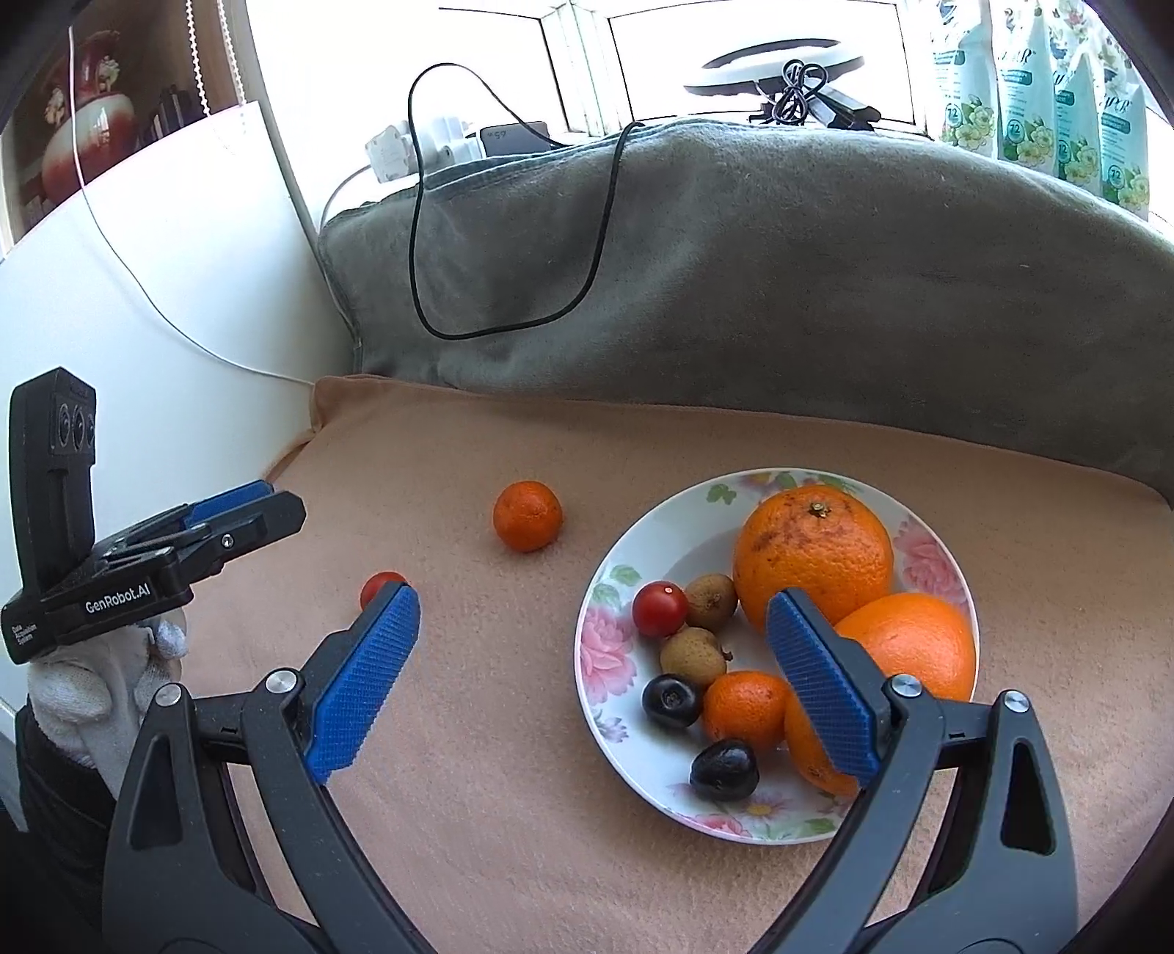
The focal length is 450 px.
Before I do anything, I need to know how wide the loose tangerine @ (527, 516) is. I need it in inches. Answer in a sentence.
To fit around the loose tangerine @ (527, 516), the fingers should spread 1.6 in.
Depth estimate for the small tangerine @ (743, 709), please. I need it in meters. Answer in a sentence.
The small tangerine @ (743, 709) is at a depth of 0.137 m.
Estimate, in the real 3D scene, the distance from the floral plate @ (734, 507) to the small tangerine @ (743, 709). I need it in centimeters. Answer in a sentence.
The segment joining the floral plate @ (734, 507) and the small tangerine @ (743, 709) has a length of 11.0 cm.
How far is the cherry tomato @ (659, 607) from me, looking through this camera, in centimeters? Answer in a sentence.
From the viewpoint of this photo, the cherry tomato @ (659, 607) is 17.9 cm away.
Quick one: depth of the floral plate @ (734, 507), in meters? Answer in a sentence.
The floral plate @ (734, 507) lies at roughly 0.224 m from the camera.
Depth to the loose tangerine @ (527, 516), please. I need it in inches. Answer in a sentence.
The camera is separated from the loose tangerine @ (527, 516) by 9.7 in.
